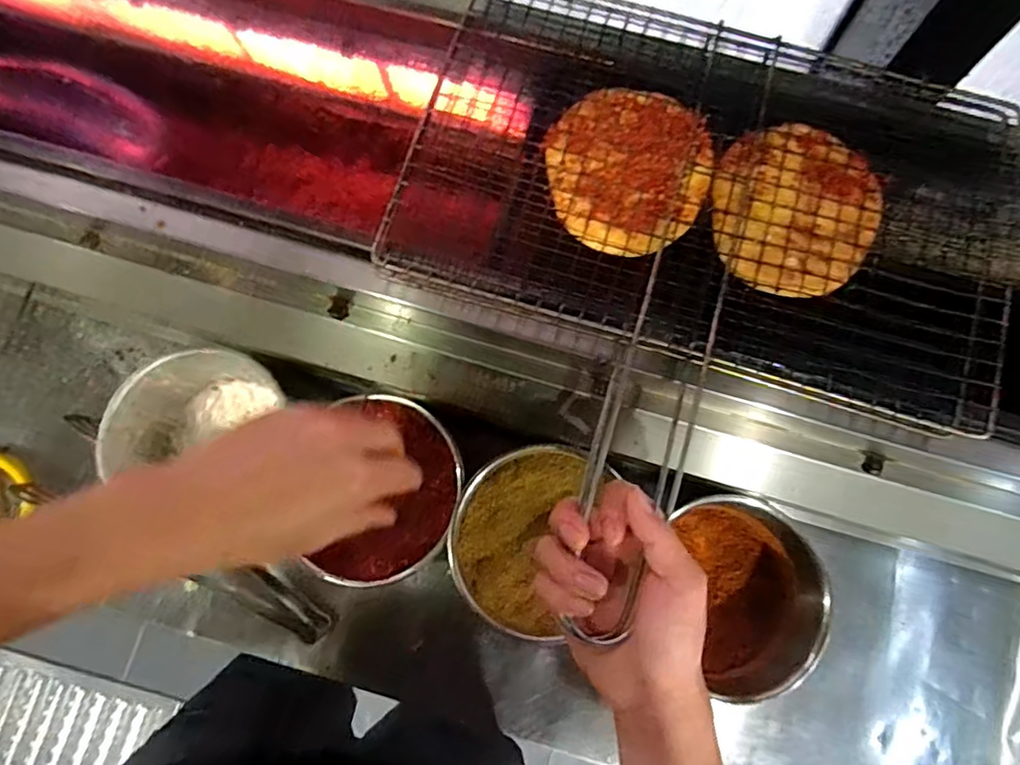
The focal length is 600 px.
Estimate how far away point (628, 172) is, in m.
0.395
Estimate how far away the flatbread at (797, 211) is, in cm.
39.2
